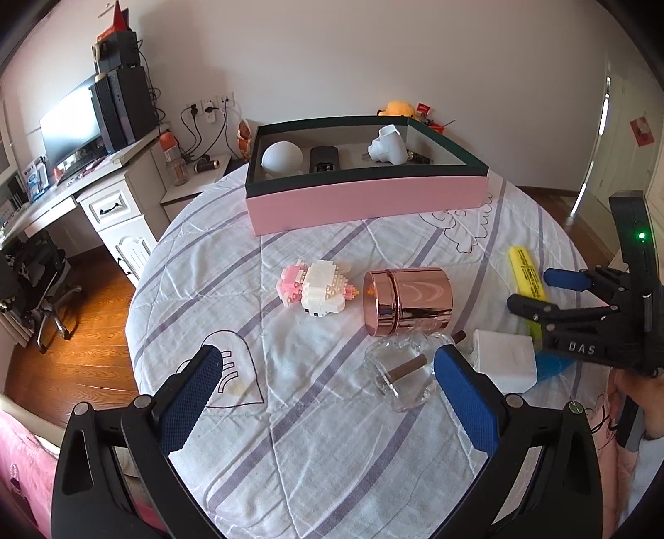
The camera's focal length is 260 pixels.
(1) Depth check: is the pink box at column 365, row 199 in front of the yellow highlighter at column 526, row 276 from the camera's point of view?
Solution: Nope.
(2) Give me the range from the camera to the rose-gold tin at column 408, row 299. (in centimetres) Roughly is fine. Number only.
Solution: 15
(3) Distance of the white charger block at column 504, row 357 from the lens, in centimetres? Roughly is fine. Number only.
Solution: 13
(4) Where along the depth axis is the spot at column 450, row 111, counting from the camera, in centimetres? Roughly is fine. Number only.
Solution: 120
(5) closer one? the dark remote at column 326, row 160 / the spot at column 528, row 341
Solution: spot at column 528, row 341
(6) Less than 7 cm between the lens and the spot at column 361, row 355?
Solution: Nope.
